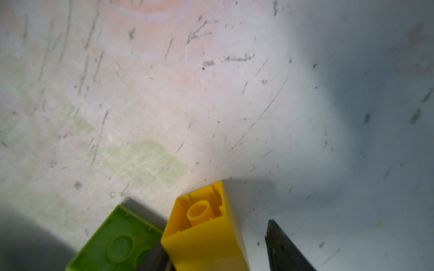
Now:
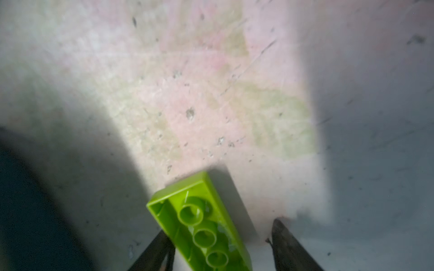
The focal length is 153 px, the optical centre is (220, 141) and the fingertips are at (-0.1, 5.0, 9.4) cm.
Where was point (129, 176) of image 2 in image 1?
[60, 251]
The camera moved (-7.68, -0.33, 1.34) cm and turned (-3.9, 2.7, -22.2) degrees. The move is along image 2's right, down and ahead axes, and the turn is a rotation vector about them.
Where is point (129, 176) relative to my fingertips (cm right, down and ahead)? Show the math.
Match in image 1: (60, 251)
Lens distortion: small
Without the rotation = (60, 251) rotated by (3.9, -2.7, 22.2) degrees = (21, 172)
Shift in x = 21 - 129 = -108 px
Pixels from centre = 21 - 220 = -199 px
Depth = (focal length × move right - pixels from centre × move ahead) / shift = (153 × (-7.68) - (-199) × 1.34) / (-108) = (-1175.04 - (-266.66)) / (-108) = -908.38 / (-108) = 8.4 cm
Right of the camera = (x - centre x) × depth / focal length = (129 - 220) × 8.4 / 153 = -5.0 cm
Down from the camera = (y - centre y) × depth / focal length = (176 - 141) × 8.4 / 153 = 1.9 cm
From the fingertips = (right, down, depth) - fingertips = (-5.0, 1.9, 8.4) - (-0.1, 5.0, 9.4) = (-4.9, -3.1, -1.0) cm
Would the fingertips close on that exact spot? no
